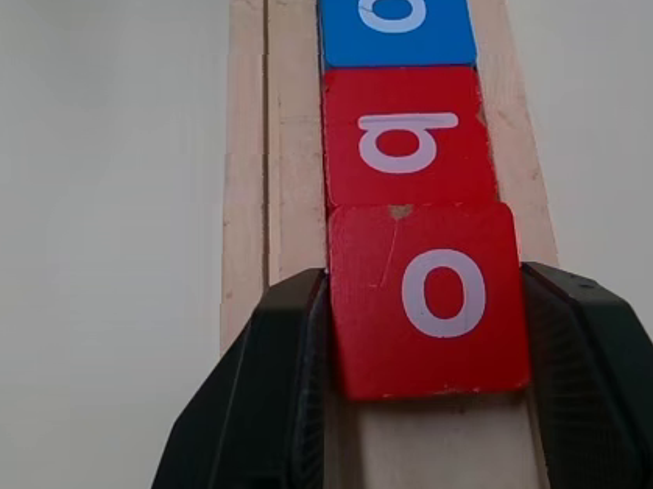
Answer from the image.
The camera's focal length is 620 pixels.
the surface at 270,326 z-depth: 3.1 in
the red square tile at 423,298 z-depth: 3.6 in
the surface at 137,340 distance from viewpoint: 4.3 in
